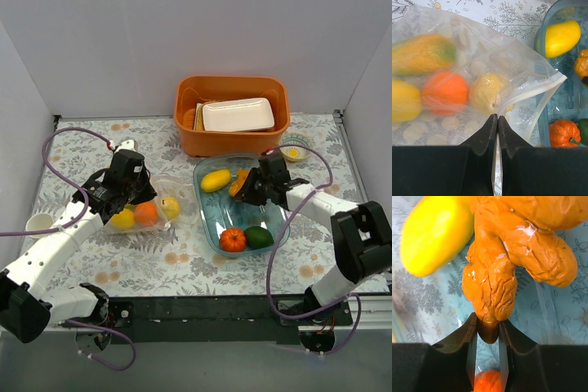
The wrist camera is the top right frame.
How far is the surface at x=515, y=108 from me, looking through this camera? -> 0.361 metres.
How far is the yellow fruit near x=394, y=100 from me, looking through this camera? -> 0.243 metres.
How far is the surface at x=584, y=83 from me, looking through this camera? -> 0.334 metres.
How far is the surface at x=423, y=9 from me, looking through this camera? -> 0.287 metres.
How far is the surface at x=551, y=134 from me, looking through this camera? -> 0.354 metres.
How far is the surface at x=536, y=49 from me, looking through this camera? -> 0.310 metres.
